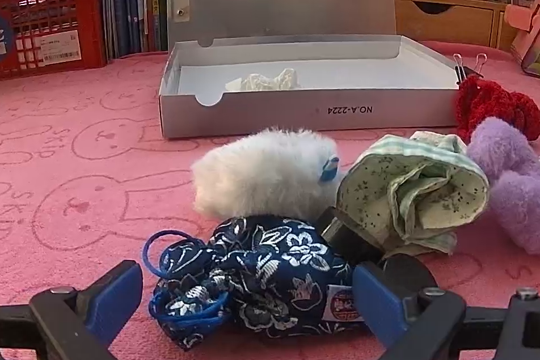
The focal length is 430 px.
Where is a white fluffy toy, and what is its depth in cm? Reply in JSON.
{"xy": [269, 173], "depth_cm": 17.7}
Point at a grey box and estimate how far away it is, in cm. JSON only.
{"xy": [335, 96], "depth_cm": 31.6}
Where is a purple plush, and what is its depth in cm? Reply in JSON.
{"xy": [524, 195], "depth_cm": 17.4}
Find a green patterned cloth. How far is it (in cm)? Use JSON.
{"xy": [417, 188], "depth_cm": 17.8}
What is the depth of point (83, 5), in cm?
51.2
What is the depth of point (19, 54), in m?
0.532
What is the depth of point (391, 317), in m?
0.104
